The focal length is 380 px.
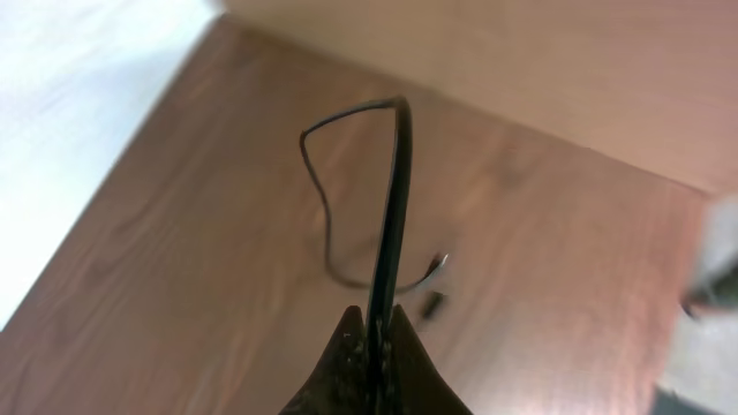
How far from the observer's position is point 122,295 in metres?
0.532

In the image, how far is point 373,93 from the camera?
57.7 cm

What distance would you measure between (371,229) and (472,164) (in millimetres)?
169

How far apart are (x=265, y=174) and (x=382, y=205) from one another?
7.16 inches

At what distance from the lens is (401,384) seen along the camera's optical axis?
0.201ft

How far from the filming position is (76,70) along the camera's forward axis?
0.472m

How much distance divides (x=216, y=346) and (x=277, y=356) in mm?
86

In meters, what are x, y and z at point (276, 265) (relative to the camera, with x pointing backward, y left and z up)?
(-0.519, 0.124, -0.083)

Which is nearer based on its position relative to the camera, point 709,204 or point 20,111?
point 20,111

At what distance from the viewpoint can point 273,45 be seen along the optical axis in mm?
624

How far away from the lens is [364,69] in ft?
1.937

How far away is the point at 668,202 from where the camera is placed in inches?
19.09

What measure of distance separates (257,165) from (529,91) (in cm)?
39.2

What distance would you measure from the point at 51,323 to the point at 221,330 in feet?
0.853

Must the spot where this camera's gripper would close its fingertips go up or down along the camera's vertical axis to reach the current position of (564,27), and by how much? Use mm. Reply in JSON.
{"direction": "up", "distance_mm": 210}

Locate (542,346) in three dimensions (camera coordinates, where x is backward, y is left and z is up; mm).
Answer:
(-455, -217, -172)

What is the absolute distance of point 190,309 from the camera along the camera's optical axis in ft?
1.692

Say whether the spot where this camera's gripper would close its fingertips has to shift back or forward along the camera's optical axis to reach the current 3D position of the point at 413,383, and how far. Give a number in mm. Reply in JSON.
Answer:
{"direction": "back", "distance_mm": 34}

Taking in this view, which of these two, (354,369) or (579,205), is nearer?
(354,369)

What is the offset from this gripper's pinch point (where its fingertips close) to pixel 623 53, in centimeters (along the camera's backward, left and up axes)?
(-26.6, -25.1, 18.3)

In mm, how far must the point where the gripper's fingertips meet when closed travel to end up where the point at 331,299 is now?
416

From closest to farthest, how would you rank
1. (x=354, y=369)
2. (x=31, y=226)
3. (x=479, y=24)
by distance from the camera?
1. (x=354, y=369)
2. (x=479, y=24)
3. (x=31, y=226)

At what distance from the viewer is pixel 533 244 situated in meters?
0.489

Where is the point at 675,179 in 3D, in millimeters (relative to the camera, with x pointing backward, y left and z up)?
(-491, -410, 35)

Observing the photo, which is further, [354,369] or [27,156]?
[27,156]

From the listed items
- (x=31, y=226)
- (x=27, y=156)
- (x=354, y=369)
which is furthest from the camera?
(x=31, y=226)

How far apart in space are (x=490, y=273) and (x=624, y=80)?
264 millimetres
